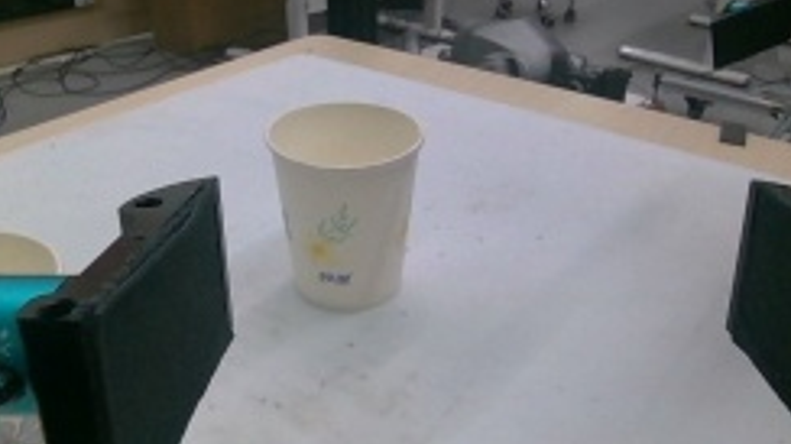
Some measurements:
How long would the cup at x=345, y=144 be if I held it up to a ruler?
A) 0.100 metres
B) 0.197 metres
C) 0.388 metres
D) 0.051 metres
A)
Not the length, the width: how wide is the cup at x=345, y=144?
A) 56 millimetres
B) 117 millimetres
A)
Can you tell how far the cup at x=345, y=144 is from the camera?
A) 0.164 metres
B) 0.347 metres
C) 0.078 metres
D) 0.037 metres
B)
